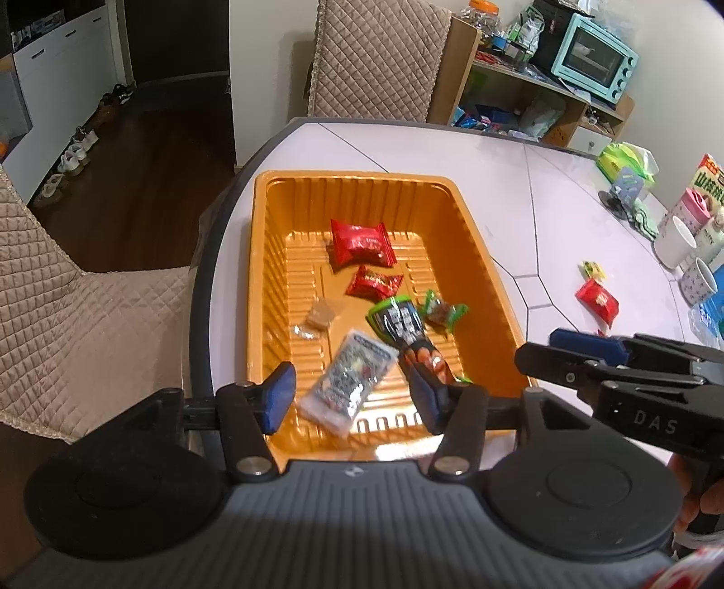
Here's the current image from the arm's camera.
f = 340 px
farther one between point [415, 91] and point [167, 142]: point [167, 142]
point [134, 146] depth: 162 centimeters
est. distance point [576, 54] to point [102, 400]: 181 centimeters
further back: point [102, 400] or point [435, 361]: point [102, 400]
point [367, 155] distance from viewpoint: 48 centimeters
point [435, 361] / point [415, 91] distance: 109 centimeters
